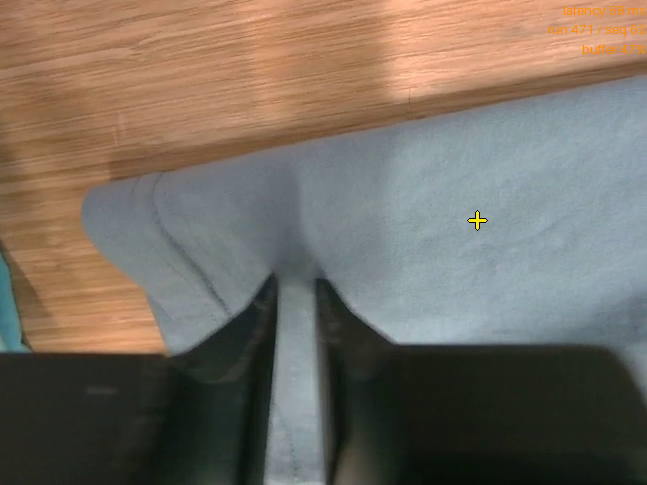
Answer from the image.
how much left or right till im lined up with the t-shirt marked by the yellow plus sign In the left-right direction, the t-shirt marked by the yellow plus sign is displaced from the claw by 0.059 m to the right.
